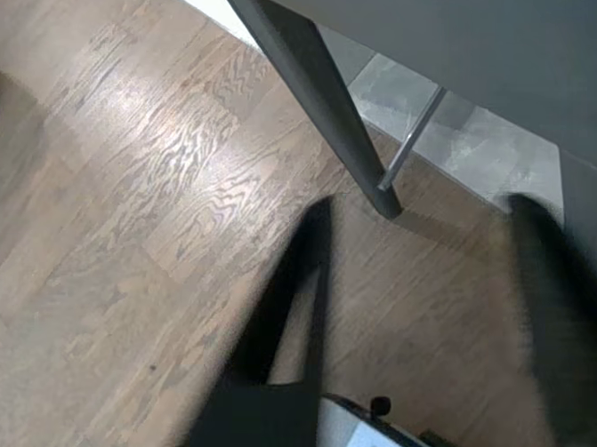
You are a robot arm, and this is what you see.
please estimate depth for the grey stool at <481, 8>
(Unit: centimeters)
The depth is 22.4 centimeters.

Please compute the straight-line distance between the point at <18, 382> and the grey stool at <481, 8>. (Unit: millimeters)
1157 millimeters or so.

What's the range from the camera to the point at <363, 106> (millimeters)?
Maybe 995 millimeters.

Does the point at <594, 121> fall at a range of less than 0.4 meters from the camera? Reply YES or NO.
YES

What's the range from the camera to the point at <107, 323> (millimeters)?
The point at <107, 323> sits about 1090 millimeters away.

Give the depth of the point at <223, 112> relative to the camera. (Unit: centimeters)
Maybe 112.3 centimeters.

